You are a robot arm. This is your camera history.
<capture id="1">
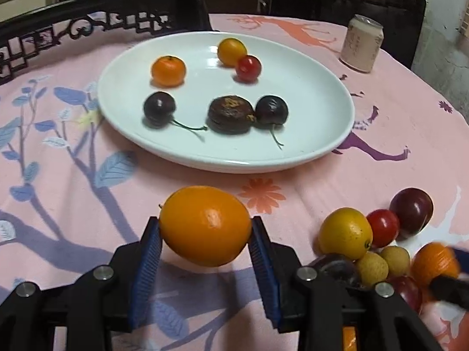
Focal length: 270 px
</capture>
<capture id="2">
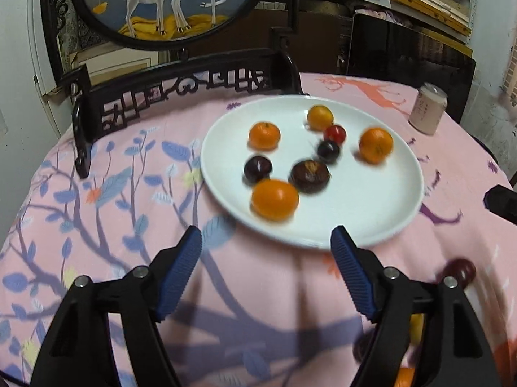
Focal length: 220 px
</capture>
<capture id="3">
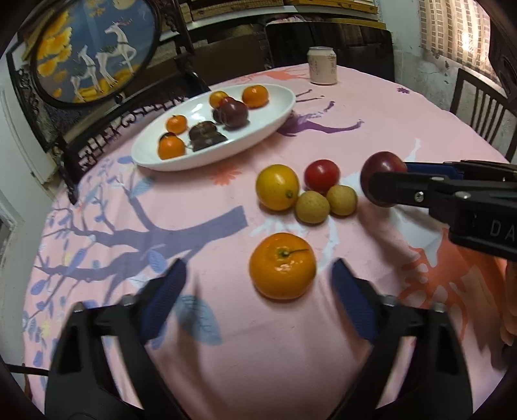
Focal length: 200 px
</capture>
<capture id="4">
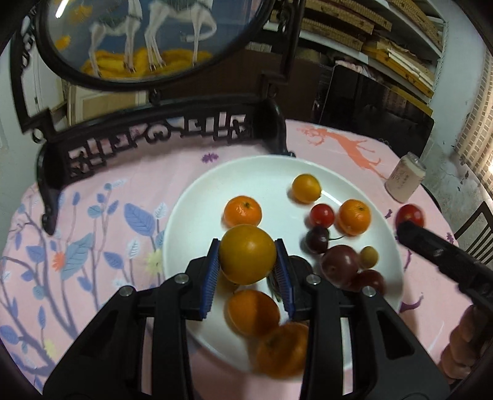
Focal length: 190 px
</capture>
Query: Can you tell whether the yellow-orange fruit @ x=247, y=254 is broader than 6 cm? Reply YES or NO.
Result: NO
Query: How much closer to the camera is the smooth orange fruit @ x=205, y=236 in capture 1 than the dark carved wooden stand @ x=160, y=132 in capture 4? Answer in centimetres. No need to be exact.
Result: 13 cm
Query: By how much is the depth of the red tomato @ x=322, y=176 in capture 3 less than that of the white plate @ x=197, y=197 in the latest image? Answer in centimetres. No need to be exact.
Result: 4 cm
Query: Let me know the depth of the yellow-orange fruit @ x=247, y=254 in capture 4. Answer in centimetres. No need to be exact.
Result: 10 cm
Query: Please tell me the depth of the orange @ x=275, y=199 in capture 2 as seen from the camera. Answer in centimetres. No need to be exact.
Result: 18 cm
